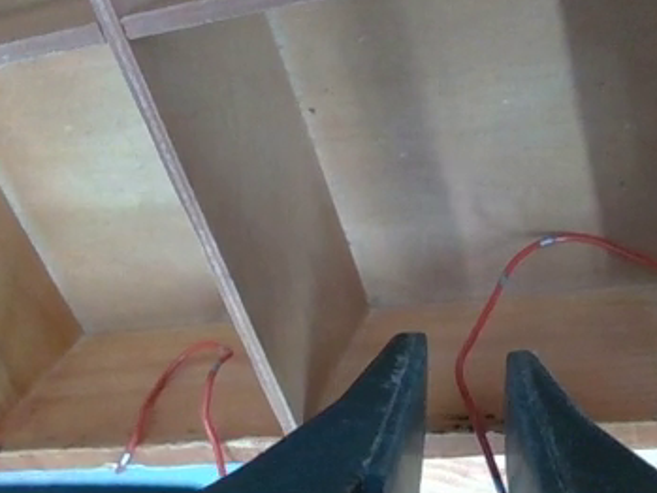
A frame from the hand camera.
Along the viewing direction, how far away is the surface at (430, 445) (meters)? 0.153 m.
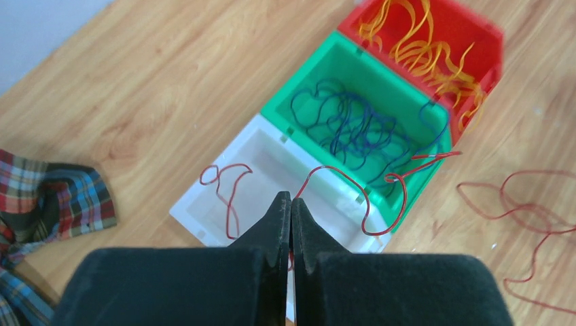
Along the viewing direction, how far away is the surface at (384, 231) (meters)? 0.278 m.
